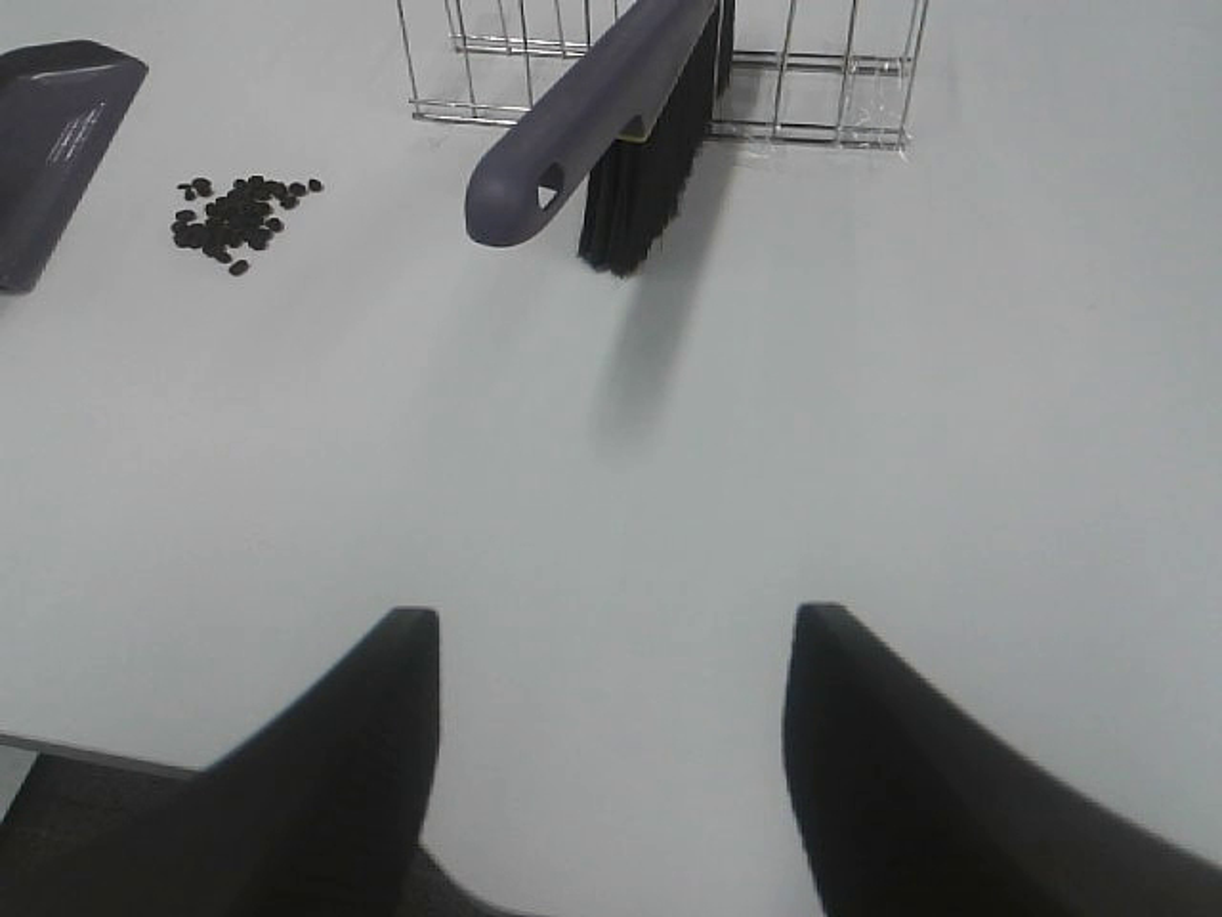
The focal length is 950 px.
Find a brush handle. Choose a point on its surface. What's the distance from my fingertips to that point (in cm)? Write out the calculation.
Where the fingertips would meet: pixel (613, 673), depth ≈ 12.0 cm
Brush handle: pixel (613, 94), depth ≈ 36.9 cm
Forward = object depth - fingertip depth = 36.9 - 12.0 = 24.9 cm
Right of the fingertips ≈ 0.1 cm
Down from the fingertips ≈ -15.9 cm
Straight-line distance = √(forward² + right² + down²) = √(24.9² + 0.1² + (-15.9)²) = 29.5 cm
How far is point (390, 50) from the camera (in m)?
0.65
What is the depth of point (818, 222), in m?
0.52
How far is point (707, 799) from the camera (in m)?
0.34
